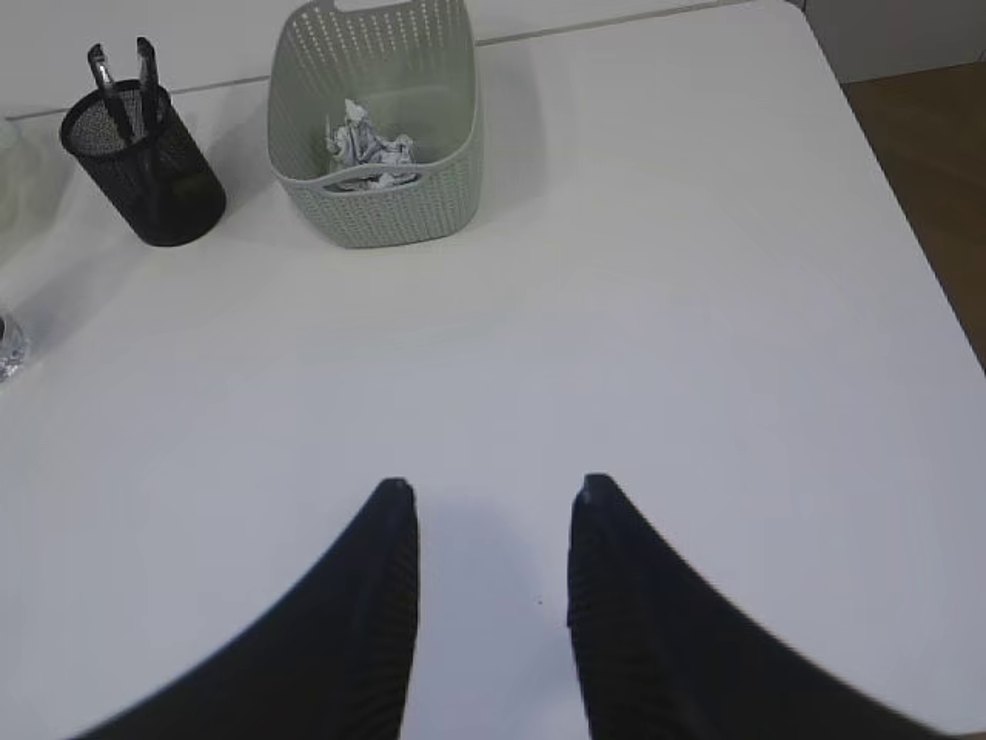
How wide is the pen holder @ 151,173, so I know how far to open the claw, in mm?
Somewhere near 76 millimetres.
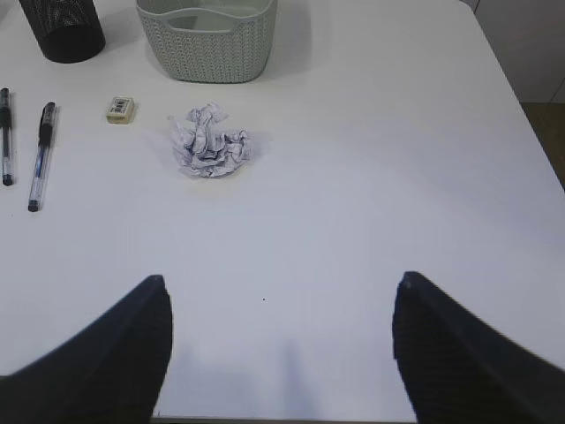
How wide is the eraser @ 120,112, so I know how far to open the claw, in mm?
Somewhere near 26 millimetres.
